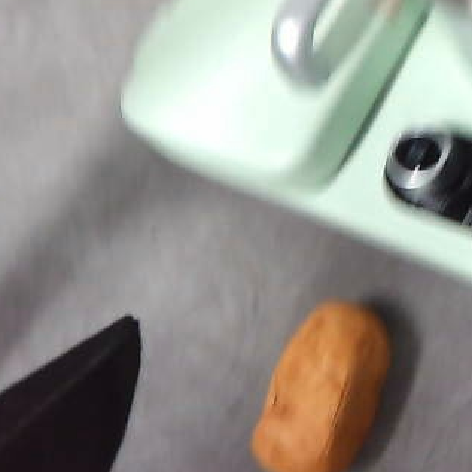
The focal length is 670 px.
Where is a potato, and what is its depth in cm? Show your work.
Position in the image: (320, 407)
Edges: (273, 378), (375, 411)
Size in the image = sqrt((375 - 273)**2 + (411 - 378)**2) = 107 px
Actual size ~ 5.6 cm
Distance from the camera = focal length * actual size / size in the image = 670 * 5.6 / 107 = 35.1 cm
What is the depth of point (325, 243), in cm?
42.1
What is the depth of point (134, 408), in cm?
42.8
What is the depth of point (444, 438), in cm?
33.9
